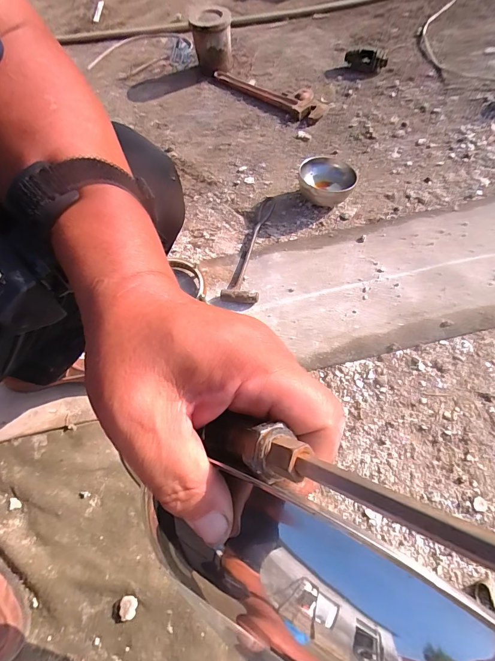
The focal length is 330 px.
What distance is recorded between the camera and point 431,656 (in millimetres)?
136

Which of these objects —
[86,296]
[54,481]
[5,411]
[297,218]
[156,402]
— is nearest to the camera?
[156,402]

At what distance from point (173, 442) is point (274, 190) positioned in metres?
0.822

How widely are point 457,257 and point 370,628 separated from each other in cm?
68.2

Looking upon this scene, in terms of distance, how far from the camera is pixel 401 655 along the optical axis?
13.6cm

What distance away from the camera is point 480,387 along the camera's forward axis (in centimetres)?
54.4

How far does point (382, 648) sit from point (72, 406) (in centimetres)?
57.7

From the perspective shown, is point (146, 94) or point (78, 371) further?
point (146, 94)

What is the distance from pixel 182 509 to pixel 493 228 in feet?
2.622

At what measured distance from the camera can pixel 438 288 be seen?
0.630 meters

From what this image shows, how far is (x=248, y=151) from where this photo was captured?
3.081 ft

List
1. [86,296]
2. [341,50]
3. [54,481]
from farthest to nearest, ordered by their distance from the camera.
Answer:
1. [341,50]
2. [54,481]
3. [86,296]

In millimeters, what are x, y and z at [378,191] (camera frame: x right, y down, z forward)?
(303, -321, 772)

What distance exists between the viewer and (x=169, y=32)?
126.5 cm

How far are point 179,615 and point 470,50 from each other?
1367 millimetres

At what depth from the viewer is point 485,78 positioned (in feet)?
2.774

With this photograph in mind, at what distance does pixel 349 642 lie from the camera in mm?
138

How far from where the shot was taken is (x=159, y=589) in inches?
17.47

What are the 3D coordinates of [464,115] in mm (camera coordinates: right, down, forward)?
(524, -520, 806)

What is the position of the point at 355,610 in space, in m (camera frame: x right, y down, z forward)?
(0.045, 0.117, 0.139)

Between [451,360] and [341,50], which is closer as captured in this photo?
[451,360]

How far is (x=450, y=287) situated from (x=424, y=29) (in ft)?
2.736

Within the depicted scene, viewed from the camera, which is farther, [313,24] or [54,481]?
[313,24]
